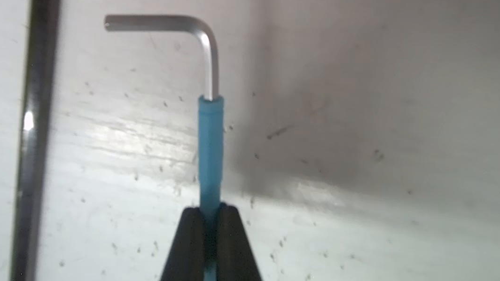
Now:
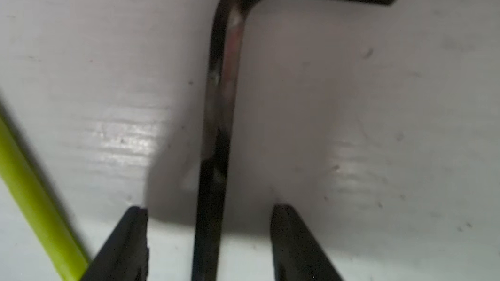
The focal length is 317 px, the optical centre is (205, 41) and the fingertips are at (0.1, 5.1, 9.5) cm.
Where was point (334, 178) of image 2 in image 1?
[132, 78]
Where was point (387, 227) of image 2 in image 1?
[171, 125]
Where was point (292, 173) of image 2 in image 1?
[102, 72]
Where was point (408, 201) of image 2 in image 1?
[185, 103]
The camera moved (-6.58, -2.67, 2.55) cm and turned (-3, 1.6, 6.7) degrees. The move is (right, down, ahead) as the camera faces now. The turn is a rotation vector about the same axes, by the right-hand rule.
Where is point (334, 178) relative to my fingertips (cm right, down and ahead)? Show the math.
In image 1: (132, 78)
Lens distortion: small
Without the rotation = (132, 78) rotated by (3, -1.6, -6.7) degrees = (127, 70)
Disparity in x = 127 − 334 = -207 px
Pixels from centre = 127 − 205 = -78 px
Depth = (focal length × move right − pixels from centre × move ahead) / disparity = (317 × (-6.58) − (-78) × 2.55) / (-207) = (-2085.86 − (-198.9)) / (-207) = -1886.96 / (-207) = 9.1 cm
Right of the camera ≈ 3.7 cm
Down from the camera ≈ 3.7 cm
From the fingertips = (right, down, depth) − fingertips = (3.7, 3.7, 9.1) − (0.1, 5.1, 9.5) = (3.6, -1.4, -0.4) cm
Would the fingertips close on that exact spot? maybe
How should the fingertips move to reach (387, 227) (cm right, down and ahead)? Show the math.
In image 1: (171, 125)
Lens distortion: small
Without the rotation = (171, 125) rotated by (3, -1.6, -6.7) degrees = (172, 112)
Disparity in x = 172 − 387 = -215 px
Pixels from centre = 172 − 205 = -33 px
Depth = (focal length × move right − pixels from centre × move ahead) / disparity = (317 × (-6.58) − (-33) × 2.55) / (-215) = (-2085.86 − (-84.15)) / (-215) = -2001.71 / (-215) = 9.3 cm
Right of the camera ≈ 5.4 cm
Down from the camera ≈ 5.1 cm
From the fingertips = (right, down, depth) − fingertips = (5.4, 5.1, 9.3) − (0.1, 5.1, 9.5) = (5.3, 0.0, -0.2) cm
Would the fingertips close on that exact spot? no
